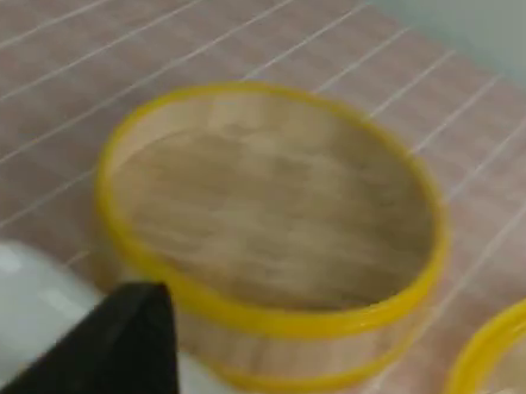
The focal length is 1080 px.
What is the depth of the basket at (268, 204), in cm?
71.5
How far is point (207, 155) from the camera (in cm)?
76.4
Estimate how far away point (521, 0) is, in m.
0.944
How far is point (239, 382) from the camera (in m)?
0.636
